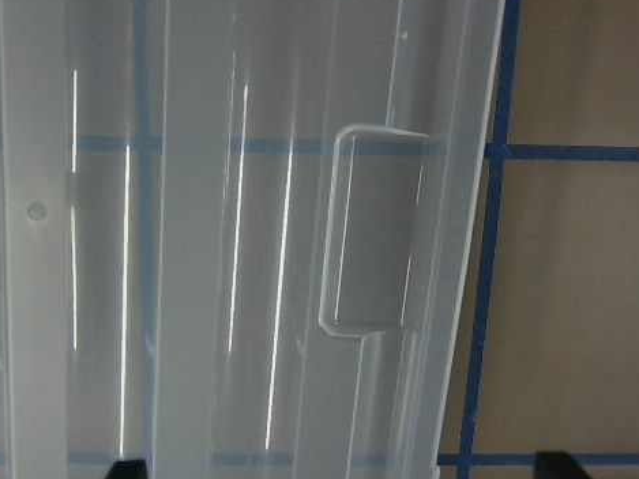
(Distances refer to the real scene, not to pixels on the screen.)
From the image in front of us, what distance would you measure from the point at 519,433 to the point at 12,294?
386mm

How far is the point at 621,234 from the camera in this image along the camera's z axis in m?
0.462

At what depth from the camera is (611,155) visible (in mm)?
447

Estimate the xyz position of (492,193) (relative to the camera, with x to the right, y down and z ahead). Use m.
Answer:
(0.120, -0.032, 0.448)

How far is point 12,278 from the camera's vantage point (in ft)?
1.373

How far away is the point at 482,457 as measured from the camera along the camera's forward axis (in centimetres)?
49.8

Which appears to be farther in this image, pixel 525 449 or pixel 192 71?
pixel 525 449

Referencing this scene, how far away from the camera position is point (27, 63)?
0.391 m

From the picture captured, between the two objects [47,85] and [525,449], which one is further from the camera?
[525,449]

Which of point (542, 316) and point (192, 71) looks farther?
point (542, 316)

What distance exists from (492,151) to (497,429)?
0.701 ft

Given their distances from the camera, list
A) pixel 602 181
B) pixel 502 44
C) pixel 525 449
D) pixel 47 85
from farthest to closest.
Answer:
1. pixel 525 449
2. pixel 602 181
3. pixel 502 44
4. pixel 47 85

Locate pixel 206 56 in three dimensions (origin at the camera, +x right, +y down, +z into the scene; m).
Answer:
(-0.073, -0.118, 0.406)

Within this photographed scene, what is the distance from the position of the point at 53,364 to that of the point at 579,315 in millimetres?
380

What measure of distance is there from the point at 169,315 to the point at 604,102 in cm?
33.1

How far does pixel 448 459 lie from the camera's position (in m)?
0.497

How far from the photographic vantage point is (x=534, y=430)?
49.6 centimetres

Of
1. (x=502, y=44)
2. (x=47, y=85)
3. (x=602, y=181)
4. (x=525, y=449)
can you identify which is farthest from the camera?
(x=525, y=449)

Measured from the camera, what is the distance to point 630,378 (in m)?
0.491

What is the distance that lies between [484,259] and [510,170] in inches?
2.55

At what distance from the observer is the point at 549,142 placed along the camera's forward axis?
0.442 metres

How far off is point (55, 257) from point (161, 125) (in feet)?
0.373

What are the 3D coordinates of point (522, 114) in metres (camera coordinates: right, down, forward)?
(0.137, -0.084, 0.436)
